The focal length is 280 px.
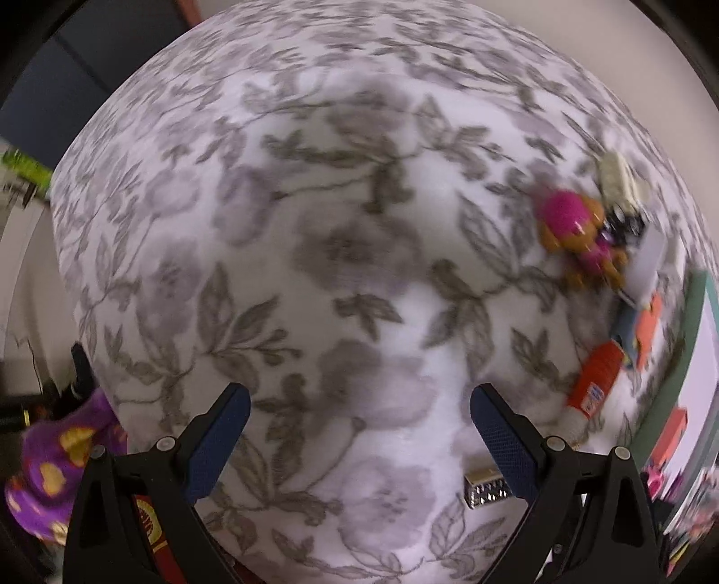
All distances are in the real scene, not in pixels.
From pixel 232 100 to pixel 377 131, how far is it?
143 millimetres

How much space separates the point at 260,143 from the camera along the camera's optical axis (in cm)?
16.7

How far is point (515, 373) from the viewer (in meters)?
0.140

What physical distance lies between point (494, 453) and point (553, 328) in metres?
0.100

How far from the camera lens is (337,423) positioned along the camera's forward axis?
5.55 inches

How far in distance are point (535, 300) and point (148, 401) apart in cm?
26.8

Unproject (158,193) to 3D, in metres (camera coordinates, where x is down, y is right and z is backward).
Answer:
(-0.094, -0.163, -0.168)

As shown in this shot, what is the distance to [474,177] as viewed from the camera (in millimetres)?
156

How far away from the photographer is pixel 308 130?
166mm

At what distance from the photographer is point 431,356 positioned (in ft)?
0.471

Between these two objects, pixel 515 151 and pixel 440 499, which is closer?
pixel 440 499

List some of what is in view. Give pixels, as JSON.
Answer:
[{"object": "purple patterned cloth", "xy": [54, 467]}]

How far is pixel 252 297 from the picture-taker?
15.2cm

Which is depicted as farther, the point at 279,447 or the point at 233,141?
the point at 233,141

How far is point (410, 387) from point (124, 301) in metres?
0.215

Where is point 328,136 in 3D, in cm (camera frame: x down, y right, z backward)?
(-11.9, -2.1, -16.4)

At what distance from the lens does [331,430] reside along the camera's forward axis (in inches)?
5.53

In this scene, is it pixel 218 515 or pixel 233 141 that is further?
pixel 233 141
